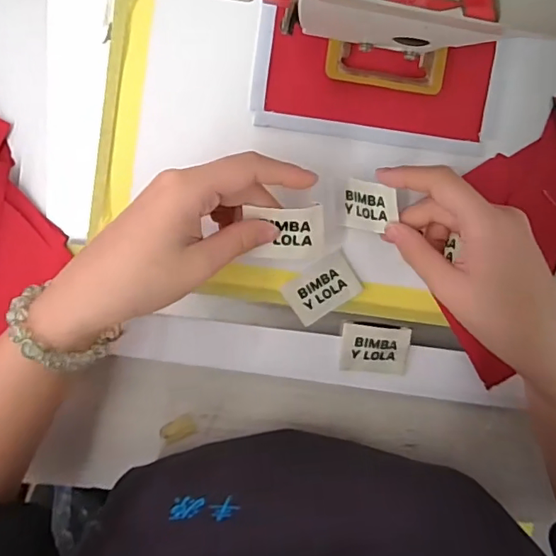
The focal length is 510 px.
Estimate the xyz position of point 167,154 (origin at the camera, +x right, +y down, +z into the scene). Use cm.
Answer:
(-7.4, -8.5, 33.9)

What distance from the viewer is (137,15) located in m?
0.311

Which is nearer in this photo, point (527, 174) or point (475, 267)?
point (475, 267)

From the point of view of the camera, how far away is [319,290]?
1.193 feet

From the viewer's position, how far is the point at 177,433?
0.415 m

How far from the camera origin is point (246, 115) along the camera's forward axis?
1.086 feet

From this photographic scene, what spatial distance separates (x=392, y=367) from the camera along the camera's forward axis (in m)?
0.384

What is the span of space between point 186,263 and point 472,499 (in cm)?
24.2

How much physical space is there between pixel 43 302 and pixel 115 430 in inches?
6.68

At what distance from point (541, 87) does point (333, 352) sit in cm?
23.9

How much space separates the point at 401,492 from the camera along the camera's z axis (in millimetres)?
352

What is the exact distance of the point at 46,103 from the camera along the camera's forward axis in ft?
1.081

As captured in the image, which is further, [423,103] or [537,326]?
[423,103]

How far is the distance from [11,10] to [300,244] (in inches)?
9.42

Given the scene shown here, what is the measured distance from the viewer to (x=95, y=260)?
0.872 ft

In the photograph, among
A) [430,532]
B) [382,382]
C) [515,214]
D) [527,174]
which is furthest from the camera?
[382,382]

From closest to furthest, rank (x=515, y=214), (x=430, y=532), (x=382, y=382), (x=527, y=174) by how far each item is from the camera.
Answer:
(x=515, y=214) → (x=430, y=532) → (x=527, y=174) → (x=382, y=382)

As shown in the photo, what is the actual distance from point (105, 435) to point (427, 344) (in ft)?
0.823

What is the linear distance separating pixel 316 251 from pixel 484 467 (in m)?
0.261

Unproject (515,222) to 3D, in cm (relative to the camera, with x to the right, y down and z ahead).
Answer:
(13.4, -3.3, 27.9)

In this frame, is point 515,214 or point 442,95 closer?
point 515,214

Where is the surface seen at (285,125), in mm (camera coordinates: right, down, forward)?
(6, -105, 333)

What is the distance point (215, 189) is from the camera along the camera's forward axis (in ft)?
0.860
